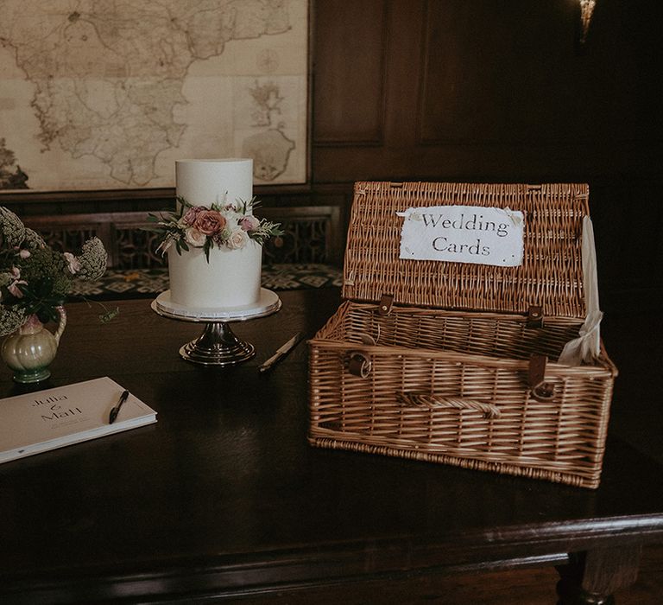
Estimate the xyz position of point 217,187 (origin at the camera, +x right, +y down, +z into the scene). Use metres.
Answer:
(-0.28, -0.29, 1.67)

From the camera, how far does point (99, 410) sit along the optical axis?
56.9 inches

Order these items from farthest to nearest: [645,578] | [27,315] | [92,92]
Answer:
1. [92,92]
2. [645,578]
3. [27,315]

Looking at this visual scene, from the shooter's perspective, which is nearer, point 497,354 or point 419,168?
point 497,354

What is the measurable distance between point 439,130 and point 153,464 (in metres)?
3.84

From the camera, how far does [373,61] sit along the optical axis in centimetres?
443

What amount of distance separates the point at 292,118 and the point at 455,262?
300cm

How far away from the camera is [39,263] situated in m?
1.57

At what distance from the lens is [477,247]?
1.58 meters

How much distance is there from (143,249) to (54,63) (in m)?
1.21

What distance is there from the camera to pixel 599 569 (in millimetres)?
1157

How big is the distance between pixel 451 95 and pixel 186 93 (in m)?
1.78

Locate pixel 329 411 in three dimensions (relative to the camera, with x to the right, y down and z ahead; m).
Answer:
(0.00, 0.21, 1.29)

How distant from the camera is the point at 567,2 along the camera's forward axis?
4.48 metres

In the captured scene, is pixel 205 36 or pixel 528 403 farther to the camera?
pixel 205 36

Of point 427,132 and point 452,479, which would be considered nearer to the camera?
point 452,479

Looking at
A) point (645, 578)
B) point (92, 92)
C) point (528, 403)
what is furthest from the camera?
point (92, 92)

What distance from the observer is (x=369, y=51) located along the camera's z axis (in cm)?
440

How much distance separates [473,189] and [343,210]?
3.08 metres

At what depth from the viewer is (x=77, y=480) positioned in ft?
3.93

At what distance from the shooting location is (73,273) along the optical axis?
1644 millimetres

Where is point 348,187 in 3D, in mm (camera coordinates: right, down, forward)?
(117, -793, 4609)

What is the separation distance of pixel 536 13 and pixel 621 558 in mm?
4184
